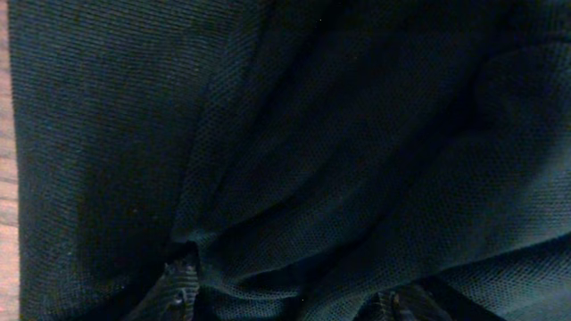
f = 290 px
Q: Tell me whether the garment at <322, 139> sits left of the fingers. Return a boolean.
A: False
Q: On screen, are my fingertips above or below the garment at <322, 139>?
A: Below
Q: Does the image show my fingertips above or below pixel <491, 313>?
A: Above
